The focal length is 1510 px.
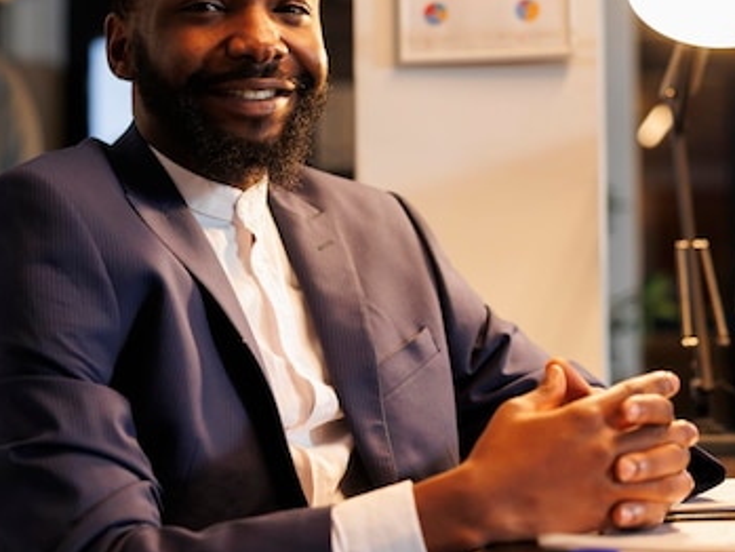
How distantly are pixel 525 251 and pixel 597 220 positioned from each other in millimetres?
138

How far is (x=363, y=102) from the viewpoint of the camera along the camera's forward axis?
271cm

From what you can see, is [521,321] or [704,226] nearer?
[521,321]

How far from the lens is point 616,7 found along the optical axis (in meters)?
5.50

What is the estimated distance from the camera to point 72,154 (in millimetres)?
1350

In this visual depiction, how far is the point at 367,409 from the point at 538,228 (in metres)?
1.33

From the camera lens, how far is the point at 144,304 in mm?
1273

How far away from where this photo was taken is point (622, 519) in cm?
118

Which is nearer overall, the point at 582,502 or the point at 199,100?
the point at 582,502

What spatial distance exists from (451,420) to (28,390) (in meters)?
0.49

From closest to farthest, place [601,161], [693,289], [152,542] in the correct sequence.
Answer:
[152,542] < [693,289] < [601,161]

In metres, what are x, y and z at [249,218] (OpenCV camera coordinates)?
(-0.12, -0.06, 1.51)

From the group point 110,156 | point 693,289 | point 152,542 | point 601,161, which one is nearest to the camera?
point 152,542

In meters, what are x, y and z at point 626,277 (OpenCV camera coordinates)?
(0.96, 0.00, 5.67)

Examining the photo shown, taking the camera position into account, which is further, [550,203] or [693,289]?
[550,203]

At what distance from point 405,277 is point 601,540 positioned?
0.48 meters

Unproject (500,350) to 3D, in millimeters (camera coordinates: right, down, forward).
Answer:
(140, 79, 1612)

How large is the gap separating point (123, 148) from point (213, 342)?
0.77 ft

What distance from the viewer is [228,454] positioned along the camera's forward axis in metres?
1.29

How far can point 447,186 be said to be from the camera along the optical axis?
2.70 meters

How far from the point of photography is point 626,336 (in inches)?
221

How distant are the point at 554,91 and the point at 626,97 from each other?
297 cm

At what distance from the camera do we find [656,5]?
1.85 metres
